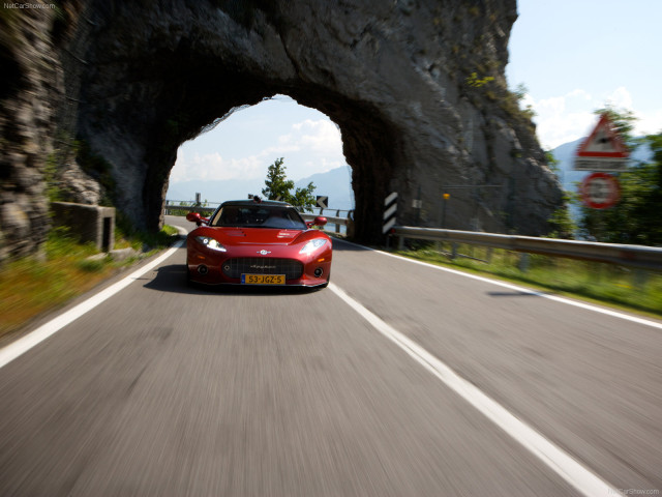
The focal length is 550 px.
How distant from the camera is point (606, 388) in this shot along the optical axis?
12.1ft

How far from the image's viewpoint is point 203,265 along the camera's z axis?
23.5 feet

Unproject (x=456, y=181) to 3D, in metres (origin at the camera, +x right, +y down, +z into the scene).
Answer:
(4.66, -2.48, 20.42)

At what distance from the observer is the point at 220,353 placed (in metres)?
4.21

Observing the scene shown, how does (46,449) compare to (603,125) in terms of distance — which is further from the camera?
(603,125)

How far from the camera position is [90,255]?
8.80 m

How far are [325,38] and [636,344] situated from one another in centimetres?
1673

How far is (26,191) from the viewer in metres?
6.99

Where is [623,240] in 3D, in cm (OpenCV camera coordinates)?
(667, -18, 1255)

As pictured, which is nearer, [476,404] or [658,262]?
[476,404]

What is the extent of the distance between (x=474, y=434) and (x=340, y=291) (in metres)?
4.80

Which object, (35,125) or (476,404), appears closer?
(476,404)

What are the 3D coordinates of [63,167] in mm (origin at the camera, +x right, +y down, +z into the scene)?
(-6185, -1878, 12727)

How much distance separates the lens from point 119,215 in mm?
13031

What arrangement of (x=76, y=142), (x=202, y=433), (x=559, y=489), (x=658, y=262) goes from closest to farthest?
(x=559, y=489) → (x=202, y=433) → (x=658, y=262) → (x=76, y=142)

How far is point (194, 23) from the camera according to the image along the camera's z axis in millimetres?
16938

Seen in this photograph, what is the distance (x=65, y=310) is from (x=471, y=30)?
21.9 metres

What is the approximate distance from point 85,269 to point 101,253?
1524mm

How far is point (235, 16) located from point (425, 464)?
58.7 ft

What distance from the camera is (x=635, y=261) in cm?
808

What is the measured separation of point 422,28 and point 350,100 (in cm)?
444

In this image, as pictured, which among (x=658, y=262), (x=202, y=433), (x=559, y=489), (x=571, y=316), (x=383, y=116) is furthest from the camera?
(x=383, y=116)

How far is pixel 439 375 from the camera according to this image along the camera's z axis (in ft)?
12.6
